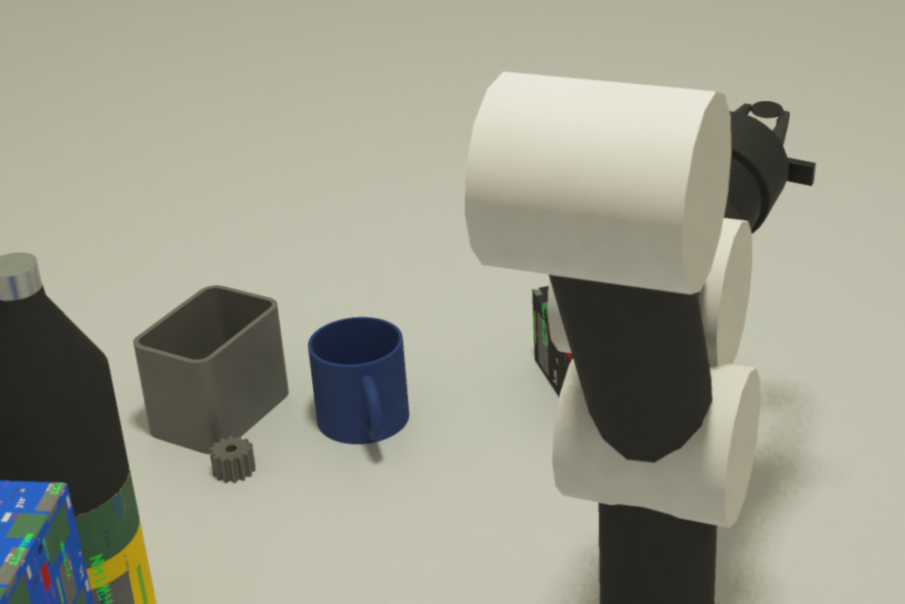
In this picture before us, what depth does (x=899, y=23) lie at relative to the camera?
203.4cm

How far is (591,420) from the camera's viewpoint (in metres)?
0.888

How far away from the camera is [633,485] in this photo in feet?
2.916

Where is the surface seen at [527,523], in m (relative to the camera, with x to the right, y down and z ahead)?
(0.057, 0.167, 1.172)

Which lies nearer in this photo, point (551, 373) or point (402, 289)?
point (551, 373)

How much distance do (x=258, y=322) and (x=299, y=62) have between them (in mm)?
824

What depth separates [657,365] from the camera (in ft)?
2.615

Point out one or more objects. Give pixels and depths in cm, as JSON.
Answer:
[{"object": "bin", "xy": [218, 380], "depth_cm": 124.8}, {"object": "gear", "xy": [232, 460], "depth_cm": 122.7}]

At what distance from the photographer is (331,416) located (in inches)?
49.94

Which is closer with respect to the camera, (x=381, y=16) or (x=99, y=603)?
(x=99, y=603)

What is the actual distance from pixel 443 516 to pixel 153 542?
0.221m

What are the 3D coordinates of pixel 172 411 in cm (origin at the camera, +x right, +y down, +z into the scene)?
(-23.0, 9.0, 127.1)

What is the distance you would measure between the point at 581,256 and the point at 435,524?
51.7 cm

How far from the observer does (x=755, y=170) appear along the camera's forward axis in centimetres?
99.6

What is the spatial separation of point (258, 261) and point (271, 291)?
0.211 feet

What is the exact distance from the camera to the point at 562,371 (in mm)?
1290

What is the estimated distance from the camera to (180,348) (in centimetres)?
131.8

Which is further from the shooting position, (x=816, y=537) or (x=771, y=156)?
(x=816, y=537)
